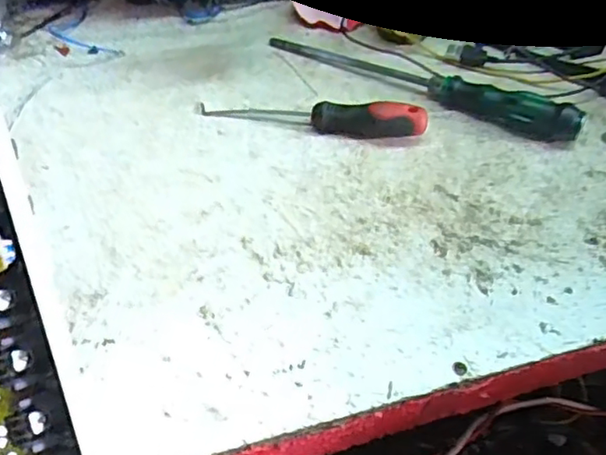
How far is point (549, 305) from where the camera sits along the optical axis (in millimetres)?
346

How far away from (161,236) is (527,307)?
0.719ft

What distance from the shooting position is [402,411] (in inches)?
12.72

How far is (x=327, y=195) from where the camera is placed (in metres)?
0.40

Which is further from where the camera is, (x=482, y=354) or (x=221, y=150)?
(x=221, y=150)

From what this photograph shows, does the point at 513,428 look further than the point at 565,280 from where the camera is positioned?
Yes

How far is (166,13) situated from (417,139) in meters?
0.25

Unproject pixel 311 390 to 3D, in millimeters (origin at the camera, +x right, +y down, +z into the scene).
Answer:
(4, 84, 316)

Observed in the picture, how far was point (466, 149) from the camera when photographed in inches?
16.67

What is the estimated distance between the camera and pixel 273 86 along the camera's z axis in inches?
18.36

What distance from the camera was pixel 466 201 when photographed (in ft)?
1.30

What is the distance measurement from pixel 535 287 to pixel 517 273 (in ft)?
0.04

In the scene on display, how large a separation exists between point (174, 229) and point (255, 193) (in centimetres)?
5.7

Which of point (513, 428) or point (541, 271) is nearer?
point (541, 271)

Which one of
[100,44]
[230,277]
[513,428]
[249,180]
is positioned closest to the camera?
[230,277]

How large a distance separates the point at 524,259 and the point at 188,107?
255 mm

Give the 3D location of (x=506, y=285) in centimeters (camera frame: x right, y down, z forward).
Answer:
(11.7, 3.3, 35.4)

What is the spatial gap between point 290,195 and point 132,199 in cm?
10.2

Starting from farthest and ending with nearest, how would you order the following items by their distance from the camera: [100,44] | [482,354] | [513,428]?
[513,428] > [100,44] > [482,354]

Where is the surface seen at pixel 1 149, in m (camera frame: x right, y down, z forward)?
(-0.132, -0.034, 0.269)

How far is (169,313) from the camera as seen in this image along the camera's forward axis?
1.132ft

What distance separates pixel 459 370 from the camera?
1.054 ft

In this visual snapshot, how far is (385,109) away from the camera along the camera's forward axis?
419 mm
